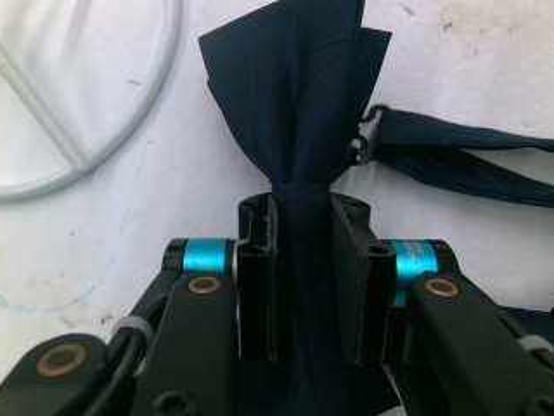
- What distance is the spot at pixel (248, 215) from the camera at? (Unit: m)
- 0.087 m.
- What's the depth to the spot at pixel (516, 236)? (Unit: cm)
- 10.9 cm.
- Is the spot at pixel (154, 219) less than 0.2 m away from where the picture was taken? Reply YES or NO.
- YES.
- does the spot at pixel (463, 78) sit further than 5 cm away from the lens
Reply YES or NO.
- YES.
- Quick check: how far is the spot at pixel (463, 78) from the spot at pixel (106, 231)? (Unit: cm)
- 12.8 cm.
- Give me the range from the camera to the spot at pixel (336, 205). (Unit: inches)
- 3.5 in.
